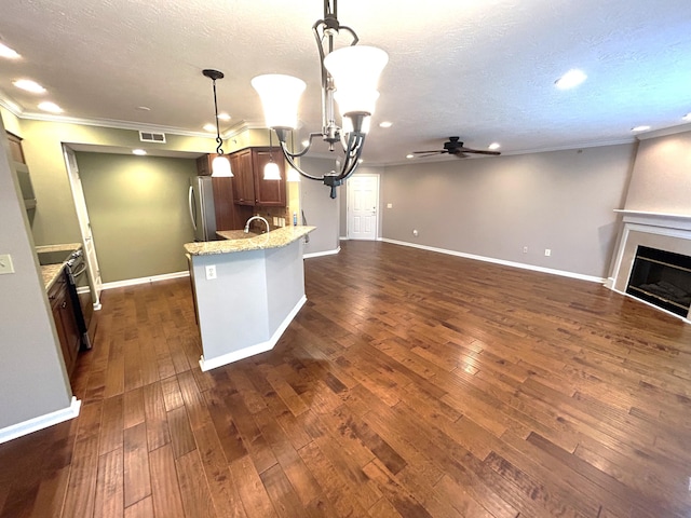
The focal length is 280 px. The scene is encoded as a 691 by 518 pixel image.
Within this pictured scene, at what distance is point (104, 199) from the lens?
4.41 meters

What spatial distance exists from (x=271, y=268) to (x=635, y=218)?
551 centimetres

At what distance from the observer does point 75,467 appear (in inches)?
64.0

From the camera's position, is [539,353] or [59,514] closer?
[59,514]

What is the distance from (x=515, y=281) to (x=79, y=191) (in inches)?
286

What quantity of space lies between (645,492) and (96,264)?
6.38 m

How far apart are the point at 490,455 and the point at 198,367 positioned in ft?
8.00

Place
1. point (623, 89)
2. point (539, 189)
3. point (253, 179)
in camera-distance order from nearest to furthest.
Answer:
point (623, 89), point (253, 179), point (539, 189)

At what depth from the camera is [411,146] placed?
5238mm

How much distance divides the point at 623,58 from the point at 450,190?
5228mm

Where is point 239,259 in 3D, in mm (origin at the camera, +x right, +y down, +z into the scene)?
(-974, 5, 2527)

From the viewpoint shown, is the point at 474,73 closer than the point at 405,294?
Yes

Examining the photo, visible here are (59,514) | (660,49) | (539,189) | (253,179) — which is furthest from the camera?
(539,189)

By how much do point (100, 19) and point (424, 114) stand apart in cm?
283

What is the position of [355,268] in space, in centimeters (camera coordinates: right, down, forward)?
(22, 20, 589)

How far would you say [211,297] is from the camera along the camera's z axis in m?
2.46

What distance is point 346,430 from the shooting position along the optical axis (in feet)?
6.23

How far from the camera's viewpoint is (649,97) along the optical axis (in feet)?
8.51

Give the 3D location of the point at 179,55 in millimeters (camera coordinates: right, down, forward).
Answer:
(-1118, -1373, 1862)

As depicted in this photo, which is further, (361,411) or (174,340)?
(174,340)

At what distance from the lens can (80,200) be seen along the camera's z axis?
398cm

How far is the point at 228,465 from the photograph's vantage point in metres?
1.64

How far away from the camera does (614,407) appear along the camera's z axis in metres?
2.12
